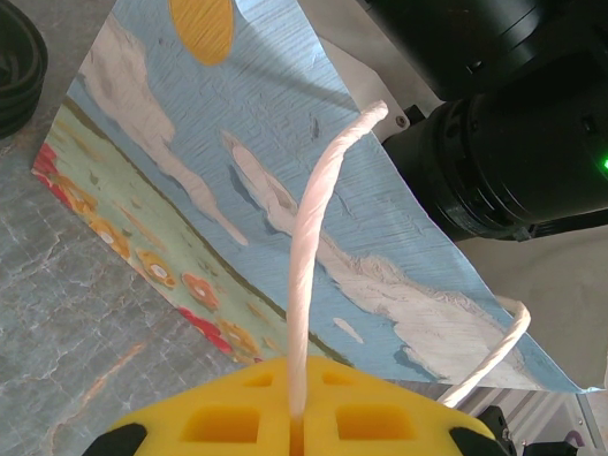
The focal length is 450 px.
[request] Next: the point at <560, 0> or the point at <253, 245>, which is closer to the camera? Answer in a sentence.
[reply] The point at <560, 0> is closer.
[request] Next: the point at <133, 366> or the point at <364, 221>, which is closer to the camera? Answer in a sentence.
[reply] The point at <364, 221> is closer.
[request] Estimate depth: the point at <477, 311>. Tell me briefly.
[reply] Roughly 151 mm.
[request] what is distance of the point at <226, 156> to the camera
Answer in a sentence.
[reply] Its depth is about 164 mm.
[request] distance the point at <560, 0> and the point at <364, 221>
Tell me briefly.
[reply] Estimated: 82 mm.
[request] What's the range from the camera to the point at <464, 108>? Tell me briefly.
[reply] Looks like 169 mm.
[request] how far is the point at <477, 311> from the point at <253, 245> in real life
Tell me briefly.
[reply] 97 mm
